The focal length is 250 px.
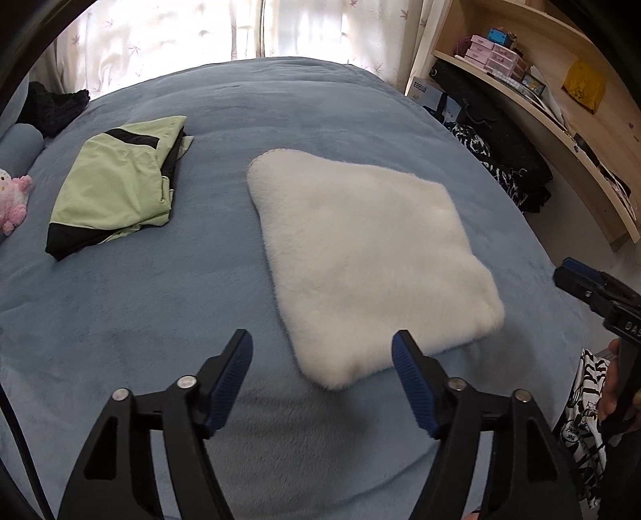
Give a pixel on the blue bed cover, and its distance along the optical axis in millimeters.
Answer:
(132,303), 228 millimeters

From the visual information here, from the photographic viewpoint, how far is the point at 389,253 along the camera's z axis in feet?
0.825

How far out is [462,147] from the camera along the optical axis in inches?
24.57

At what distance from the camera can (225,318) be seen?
247 millimetres

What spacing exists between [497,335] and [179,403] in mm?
386

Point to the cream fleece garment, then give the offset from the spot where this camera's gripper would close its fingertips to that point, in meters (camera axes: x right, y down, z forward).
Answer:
(369, 256), offset (0.051, -0.050, 0.111)

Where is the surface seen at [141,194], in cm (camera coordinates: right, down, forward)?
(-26.1, -11.4, 28.2)

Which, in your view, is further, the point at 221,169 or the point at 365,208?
the point at 221,169

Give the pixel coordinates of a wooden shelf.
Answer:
(542, 119)

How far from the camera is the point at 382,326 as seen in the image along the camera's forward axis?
0.687 ft

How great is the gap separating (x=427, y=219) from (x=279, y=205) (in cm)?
19.6

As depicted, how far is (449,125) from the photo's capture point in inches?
35.68

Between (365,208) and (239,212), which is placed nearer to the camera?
(365,208)

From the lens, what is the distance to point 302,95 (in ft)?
1.936

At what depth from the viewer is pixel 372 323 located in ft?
0.683

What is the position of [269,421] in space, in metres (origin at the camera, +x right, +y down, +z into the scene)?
(-0.046, 0.142, 0.197)

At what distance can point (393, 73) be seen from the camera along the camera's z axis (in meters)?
0.948

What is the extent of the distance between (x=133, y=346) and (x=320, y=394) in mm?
210

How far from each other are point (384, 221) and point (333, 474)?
0.279 metres

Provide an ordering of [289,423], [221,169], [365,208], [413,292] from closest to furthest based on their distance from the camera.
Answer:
[289,423] < [413,292] < [365,208] < [221,169]
